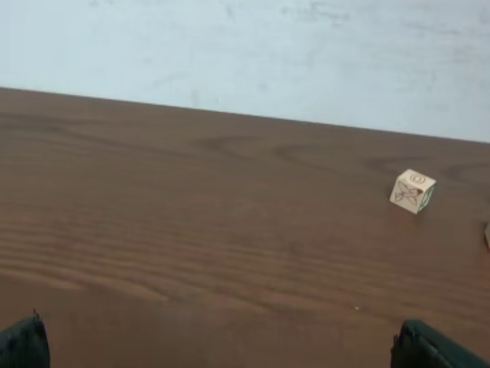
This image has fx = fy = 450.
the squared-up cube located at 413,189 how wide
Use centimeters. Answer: Around 3.5cm
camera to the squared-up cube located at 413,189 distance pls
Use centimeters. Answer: Around 43.5cm
